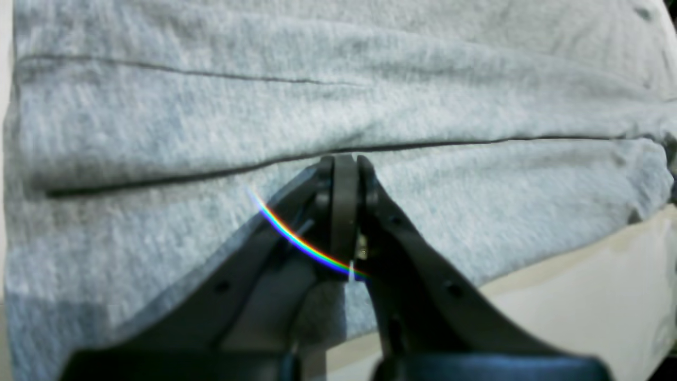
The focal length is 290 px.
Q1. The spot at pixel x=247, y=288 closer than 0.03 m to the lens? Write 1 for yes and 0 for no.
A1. 0

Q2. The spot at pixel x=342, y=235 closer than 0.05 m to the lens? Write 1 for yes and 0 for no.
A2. 0

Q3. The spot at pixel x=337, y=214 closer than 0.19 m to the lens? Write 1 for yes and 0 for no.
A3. 1

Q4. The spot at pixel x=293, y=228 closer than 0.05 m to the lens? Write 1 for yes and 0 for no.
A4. 0

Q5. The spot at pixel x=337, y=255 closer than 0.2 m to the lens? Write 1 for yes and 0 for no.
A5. 1

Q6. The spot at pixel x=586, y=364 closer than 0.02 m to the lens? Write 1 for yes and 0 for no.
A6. 0

